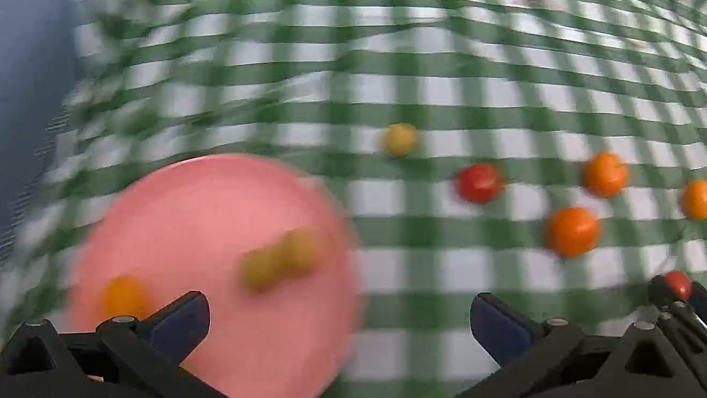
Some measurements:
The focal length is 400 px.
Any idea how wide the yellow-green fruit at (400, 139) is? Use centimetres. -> about 3 centimetres
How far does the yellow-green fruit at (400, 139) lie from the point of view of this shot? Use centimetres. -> about 32 centimetres
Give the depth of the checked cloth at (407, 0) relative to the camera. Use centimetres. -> about 43 centimetres
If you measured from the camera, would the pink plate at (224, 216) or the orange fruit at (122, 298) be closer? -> the orange fruit
